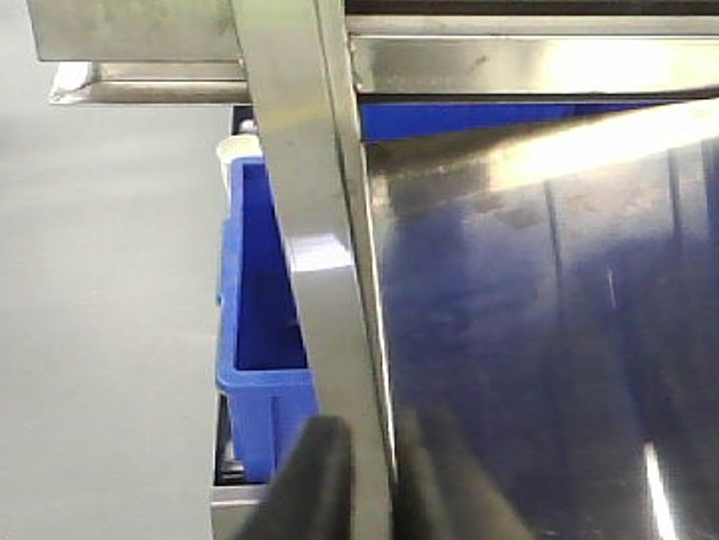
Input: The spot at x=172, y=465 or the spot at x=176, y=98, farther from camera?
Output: The spot at x=172, y=465.
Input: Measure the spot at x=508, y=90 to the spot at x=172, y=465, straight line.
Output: Approximately 39.2 inches.
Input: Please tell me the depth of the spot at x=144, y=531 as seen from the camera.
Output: Approximately 54.2 inches.
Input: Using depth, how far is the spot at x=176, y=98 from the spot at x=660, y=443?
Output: Approximately 15.4 inches.
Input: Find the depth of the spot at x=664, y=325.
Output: Approximately 18.6 inches.
